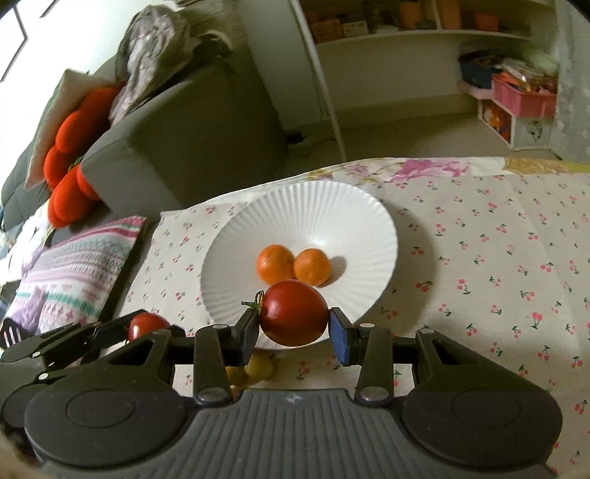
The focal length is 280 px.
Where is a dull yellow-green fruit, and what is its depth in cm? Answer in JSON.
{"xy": [259, 370], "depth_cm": 23.3}
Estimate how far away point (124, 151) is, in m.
0.369
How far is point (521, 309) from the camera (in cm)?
19.2
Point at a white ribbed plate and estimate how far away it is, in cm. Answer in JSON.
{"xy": [336, 218], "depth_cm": 31.2}
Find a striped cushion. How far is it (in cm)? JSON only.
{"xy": [76, 275], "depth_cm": 36.9}
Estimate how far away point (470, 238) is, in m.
0.265
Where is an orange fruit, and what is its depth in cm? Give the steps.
Position in the image: (312, 265)
Edge pixels: (293, 267), (330, 267)
Span in pixels = 330 − 293 = 37 px
Physical span ≈ 3.6 cm
Distance from the camera = focal length × physical span / span in pixels = 280 × 3.6 / 37 = 27.2 cm
